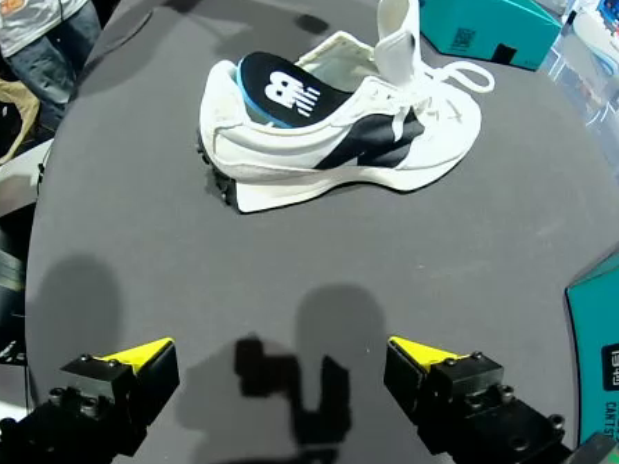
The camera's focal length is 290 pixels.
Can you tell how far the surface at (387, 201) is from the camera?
27.4 cm.
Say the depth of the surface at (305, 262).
24.6 cm.
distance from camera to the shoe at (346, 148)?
21.3 cm.
